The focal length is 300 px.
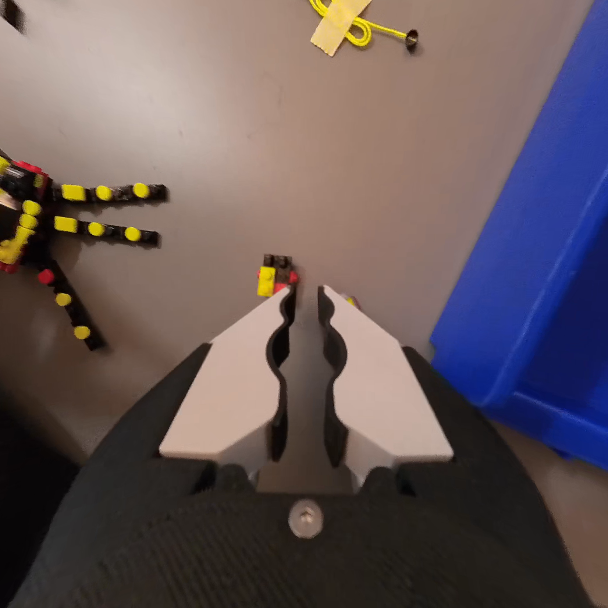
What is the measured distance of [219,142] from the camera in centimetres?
17.9

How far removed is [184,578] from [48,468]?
22.5 centimetres

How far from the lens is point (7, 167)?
0.17 metres

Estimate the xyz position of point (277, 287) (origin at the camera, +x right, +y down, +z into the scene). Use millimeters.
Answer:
(-15, -9, 167)

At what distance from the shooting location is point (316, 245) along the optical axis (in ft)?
0.57

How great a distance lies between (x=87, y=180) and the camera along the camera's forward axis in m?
0.19

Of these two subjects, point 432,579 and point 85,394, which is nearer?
point 432,579

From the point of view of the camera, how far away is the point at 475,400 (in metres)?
0.07

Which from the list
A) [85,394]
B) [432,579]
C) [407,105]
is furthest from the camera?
[85,394]

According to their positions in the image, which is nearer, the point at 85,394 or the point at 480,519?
the point at 480,519

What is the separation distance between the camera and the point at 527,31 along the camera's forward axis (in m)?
0.15

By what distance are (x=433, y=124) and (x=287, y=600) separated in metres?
0.20

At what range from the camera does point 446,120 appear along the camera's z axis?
6.33 inches

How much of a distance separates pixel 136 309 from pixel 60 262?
6.0 cm

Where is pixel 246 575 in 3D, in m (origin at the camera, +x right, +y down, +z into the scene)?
(-0.008, 0.040, 0.042)

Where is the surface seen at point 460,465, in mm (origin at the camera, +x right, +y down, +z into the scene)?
(33, 34, 60)

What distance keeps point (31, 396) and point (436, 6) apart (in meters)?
0.34

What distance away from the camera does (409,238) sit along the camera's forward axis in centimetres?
16.6

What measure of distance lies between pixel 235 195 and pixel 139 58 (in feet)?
0.33

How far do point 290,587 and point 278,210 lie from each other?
16.5cm

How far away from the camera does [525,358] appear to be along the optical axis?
2.65 inches

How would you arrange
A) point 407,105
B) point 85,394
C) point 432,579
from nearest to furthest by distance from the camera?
point 432,579 < point 407,105 < point 85,394

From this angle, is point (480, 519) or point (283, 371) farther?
point (283, 371)
